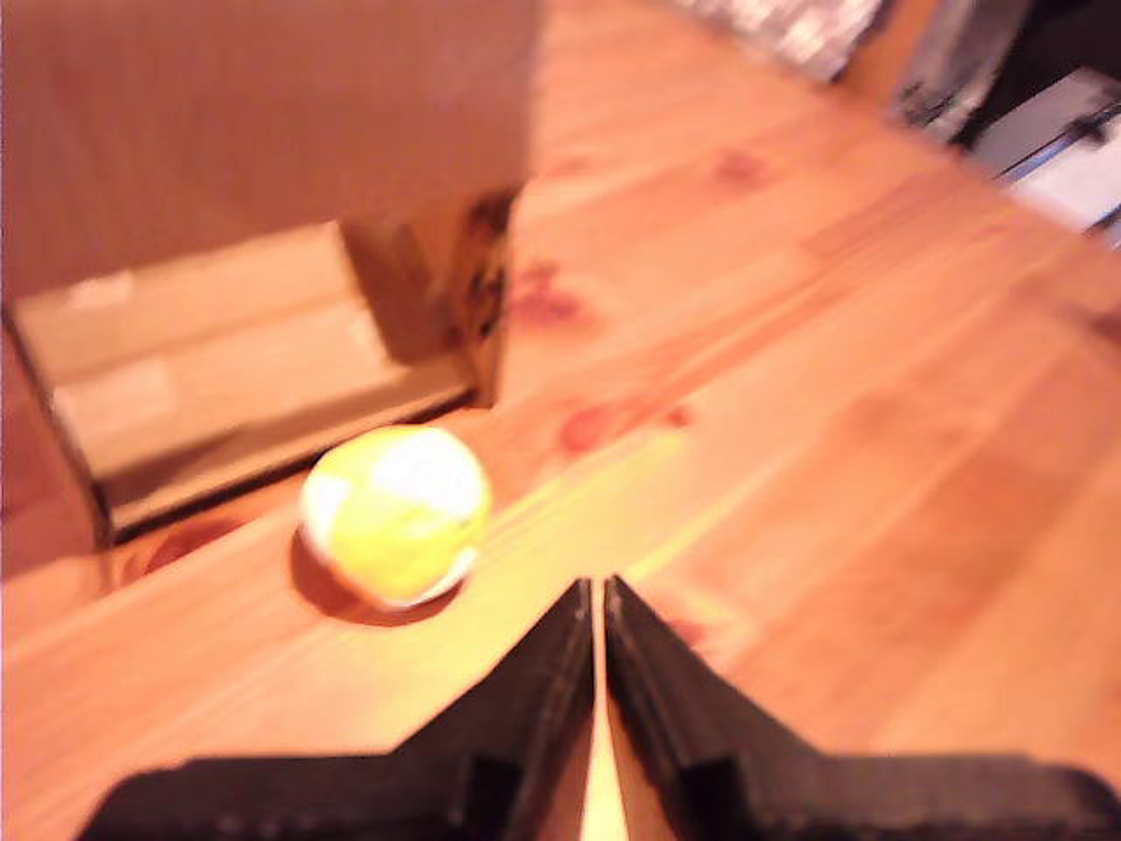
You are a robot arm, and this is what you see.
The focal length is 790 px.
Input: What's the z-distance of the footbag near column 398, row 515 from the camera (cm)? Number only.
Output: 22.1
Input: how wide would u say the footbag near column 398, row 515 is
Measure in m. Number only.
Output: 0.053
